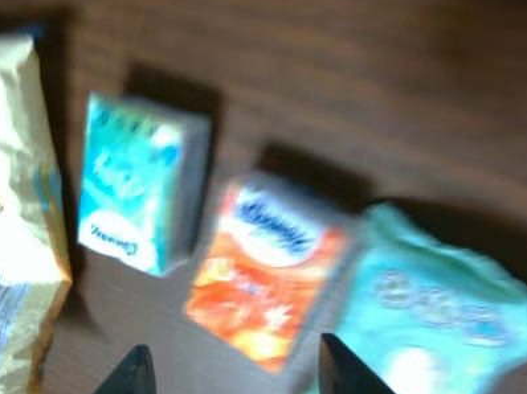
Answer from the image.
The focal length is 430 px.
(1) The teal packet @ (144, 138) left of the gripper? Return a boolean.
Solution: true
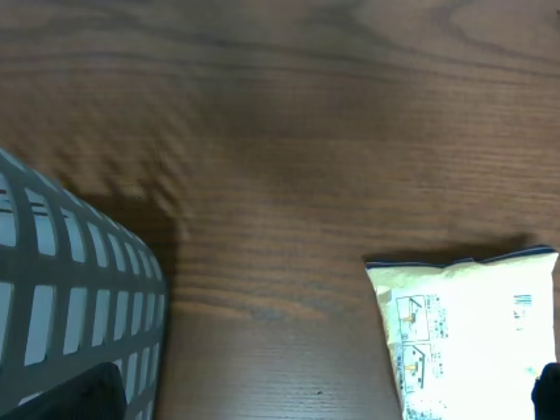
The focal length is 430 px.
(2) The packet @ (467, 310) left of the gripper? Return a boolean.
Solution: false
